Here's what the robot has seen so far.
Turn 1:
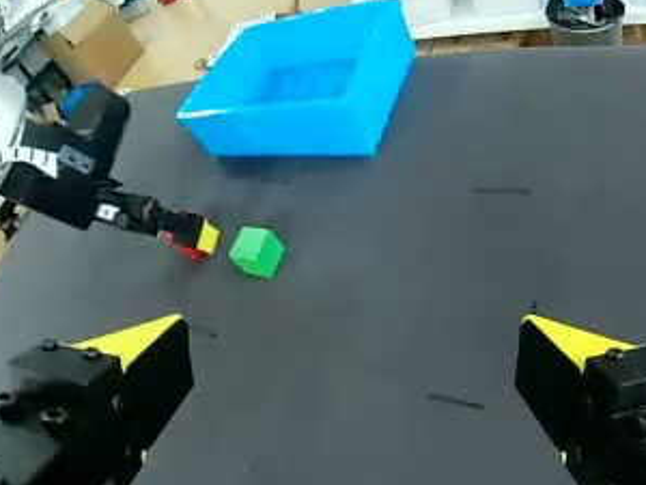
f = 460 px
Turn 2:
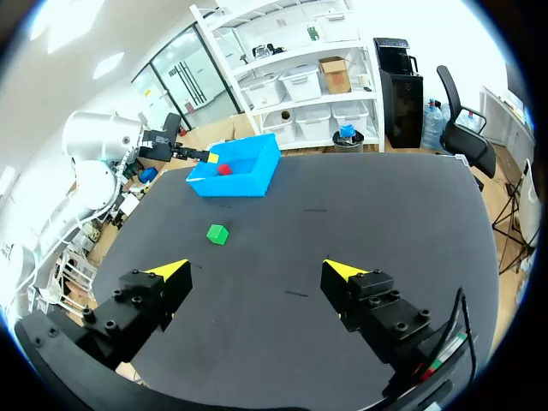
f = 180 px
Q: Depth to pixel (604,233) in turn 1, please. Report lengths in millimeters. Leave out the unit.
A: 265
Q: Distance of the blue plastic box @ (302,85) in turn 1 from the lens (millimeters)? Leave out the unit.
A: 524
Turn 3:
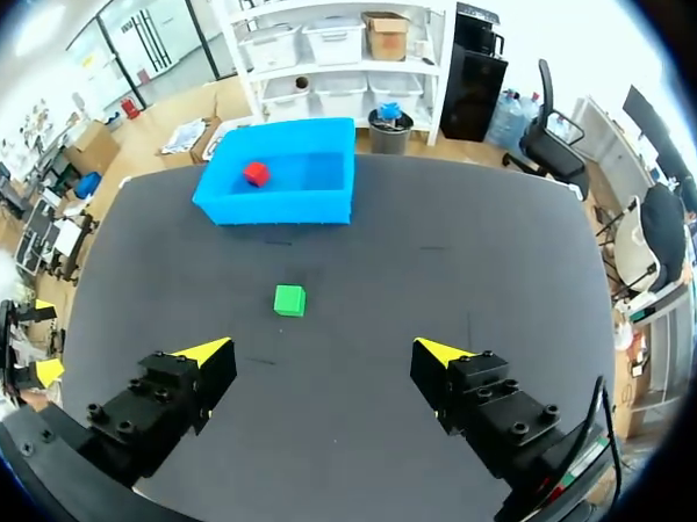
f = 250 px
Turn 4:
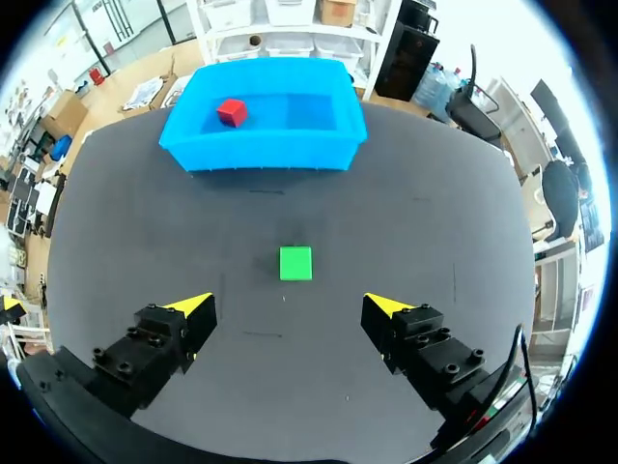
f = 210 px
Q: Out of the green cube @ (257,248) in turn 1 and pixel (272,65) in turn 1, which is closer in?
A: green cube @ (257,248) in turn 1
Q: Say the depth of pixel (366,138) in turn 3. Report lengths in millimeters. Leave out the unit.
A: 1442
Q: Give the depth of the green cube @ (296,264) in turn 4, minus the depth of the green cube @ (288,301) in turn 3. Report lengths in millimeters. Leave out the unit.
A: -82
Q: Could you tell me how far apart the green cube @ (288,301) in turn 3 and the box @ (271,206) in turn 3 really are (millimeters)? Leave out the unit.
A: 126
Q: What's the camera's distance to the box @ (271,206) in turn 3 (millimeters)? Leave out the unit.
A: 302
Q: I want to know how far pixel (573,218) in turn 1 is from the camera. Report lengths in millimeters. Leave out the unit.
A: 283
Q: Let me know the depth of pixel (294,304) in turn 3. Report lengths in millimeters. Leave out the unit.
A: 264
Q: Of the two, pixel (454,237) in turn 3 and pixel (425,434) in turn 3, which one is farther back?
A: pixel (454,237) in turn 3
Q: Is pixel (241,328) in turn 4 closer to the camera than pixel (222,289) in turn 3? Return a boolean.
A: True
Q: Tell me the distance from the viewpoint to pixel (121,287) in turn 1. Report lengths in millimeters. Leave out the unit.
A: 466
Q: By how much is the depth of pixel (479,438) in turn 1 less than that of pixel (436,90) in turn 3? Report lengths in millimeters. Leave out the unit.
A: 874
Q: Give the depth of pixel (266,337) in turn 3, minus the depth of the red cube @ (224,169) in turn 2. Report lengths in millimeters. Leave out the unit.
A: -234
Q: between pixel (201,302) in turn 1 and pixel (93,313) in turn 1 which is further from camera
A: pixel (93,313) in turn 1
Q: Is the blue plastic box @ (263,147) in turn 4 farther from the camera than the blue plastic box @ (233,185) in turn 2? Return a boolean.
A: False
